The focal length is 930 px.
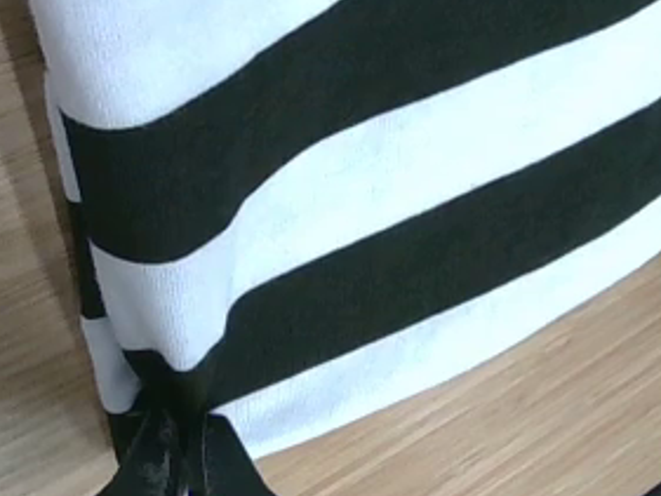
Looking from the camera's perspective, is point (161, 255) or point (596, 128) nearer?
point (161, 255)

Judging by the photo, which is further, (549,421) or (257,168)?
(549,421)

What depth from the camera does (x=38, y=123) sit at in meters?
0.117

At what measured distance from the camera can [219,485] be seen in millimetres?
104

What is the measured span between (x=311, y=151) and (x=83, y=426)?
56 mm

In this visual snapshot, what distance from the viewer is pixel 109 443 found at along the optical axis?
149 millimetres

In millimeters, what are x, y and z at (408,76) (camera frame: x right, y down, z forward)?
(11, -26, 147)

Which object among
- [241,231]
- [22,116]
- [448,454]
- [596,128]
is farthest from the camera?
[448,454]

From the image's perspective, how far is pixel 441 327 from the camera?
0.595ft

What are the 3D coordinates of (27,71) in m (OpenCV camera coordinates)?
(-0.038, -0.022, 0.113)

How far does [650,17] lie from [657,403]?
0.145m

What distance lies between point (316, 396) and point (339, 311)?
0.057ft

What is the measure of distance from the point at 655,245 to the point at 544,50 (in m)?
0.076

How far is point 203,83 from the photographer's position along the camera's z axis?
0.378ft

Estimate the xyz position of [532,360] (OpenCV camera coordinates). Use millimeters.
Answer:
(48, 27, 228)

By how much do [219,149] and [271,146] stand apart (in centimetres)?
1.3

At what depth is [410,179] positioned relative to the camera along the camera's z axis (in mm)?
157

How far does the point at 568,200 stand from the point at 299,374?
67 mm

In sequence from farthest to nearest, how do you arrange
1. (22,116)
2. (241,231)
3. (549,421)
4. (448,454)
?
(549,421) → (448,454) → (241,231) → (22,116)

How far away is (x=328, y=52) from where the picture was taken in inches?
5.25

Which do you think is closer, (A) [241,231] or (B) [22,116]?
(B) [22,116]

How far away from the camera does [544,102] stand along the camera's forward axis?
17.1 centimetres

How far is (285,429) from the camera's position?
6.48 inches
